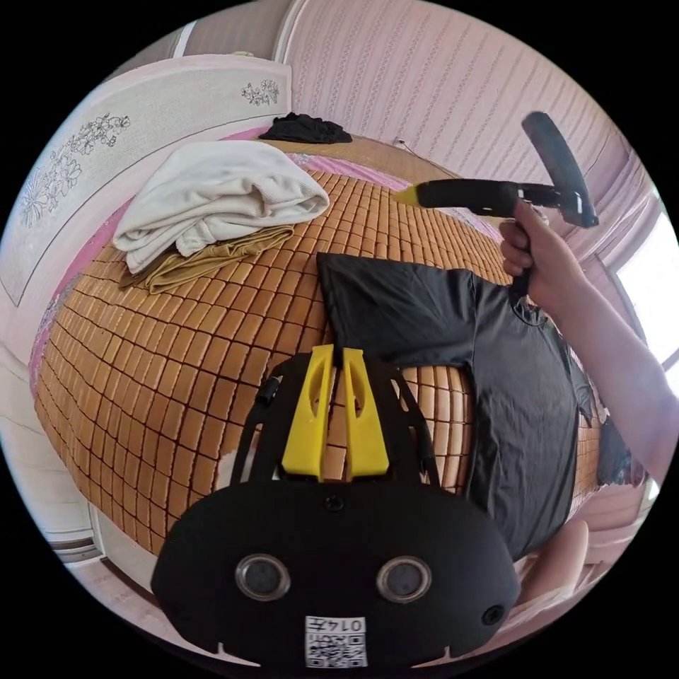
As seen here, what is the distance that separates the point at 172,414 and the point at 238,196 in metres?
0.298

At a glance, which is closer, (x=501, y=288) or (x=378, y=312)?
(x=378, y=312)

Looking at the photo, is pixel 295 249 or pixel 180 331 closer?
pixel 180 331

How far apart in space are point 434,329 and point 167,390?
0.374 meters

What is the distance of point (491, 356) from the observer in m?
0.303

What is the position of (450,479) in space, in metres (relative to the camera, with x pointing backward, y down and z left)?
(-0.204, 0.175, -0.145)

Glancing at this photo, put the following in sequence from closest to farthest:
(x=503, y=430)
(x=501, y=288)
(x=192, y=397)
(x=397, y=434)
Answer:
(x=397, y=434), (x=192, y=397), (x=503, y=430), (x=501, y=288)

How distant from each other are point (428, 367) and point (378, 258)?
0.202 metres

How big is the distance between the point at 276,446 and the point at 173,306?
0.923 ft

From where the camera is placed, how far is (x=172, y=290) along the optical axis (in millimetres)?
231

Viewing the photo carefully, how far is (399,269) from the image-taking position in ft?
1.071

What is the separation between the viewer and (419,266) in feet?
1.127

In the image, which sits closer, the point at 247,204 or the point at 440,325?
the point at 247,204

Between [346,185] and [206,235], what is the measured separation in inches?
17.07

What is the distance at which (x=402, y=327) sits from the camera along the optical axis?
0.906 feet

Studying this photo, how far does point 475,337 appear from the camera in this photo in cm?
30.8

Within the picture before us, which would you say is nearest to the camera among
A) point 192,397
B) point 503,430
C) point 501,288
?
point 192,397

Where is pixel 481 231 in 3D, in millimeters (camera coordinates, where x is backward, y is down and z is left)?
(-568, -434, -531)

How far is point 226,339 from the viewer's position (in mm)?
220

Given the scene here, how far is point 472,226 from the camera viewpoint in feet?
1.841

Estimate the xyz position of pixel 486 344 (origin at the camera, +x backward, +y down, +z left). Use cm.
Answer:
(-31.1, -0.5, -26.8)

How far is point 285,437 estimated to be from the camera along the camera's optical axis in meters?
0.068

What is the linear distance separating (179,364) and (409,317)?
0.318 metres
